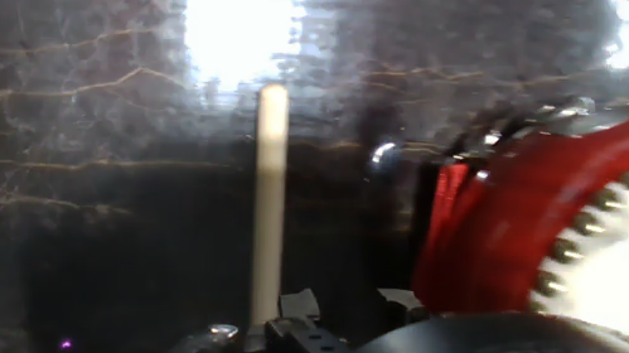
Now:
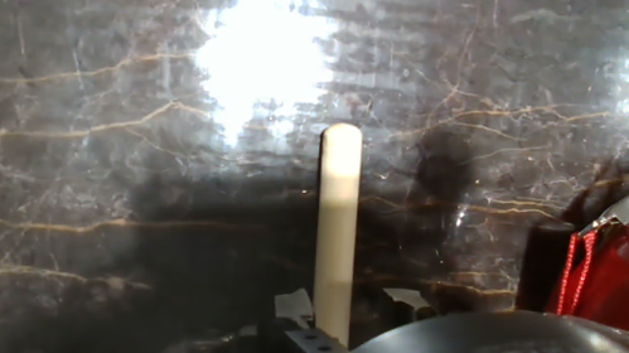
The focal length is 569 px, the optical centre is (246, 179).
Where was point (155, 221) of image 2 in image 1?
[131, 161]
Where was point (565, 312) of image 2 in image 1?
[436, 222]
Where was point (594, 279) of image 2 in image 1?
[460, 199]
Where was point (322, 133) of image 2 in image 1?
[258, 91]
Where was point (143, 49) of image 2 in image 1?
[116, 26]
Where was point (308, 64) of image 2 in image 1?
[246, 37]
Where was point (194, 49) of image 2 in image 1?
[156, 25]
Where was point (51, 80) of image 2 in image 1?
[44, 50]
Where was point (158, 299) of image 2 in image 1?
[134, 221]
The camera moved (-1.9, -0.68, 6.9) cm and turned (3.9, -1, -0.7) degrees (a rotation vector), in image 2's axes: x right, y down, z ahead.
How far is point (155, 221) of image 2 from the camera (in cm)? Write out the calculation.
Match in image 1: (131, 161)
Lens distortion: small
Without the rotation = (131, 161) rotated by (-3.9, 1, 0.7) degrees = (141, 198)
Disparity in y = 198 - 221 = -23 px
Pixels from centre = 198 - 179 = 19 px
Depth = (focal length · move down - pixels from centre · move ahead) / disparity = (569 · (-0.68) - 19 · 6.9) / (-23) = (-386.92 - 131.1) / (-23) = -518.02 / (-23) = 22.5 cm
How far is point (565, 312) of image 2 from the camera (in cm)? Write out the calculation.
Match in image 1: (436, 222)
Lens distortion: small
Without the rotation = (436, 222) rotated by (-3.9, 1, 0.7) degrees = (448, 264)
Disparity in x = 448 - 565 = -117 px
Pixels from centre = 448 - 246 = 202 px
Depth = (focal length · move right - pixels from centre · move ahead) / disparity = (569 · (-1.9) - 202 · 6.9) / (-117) = (-1081.1 - 1393.8) / (-117) = -2474.9 / (-117) = 21.2 cm
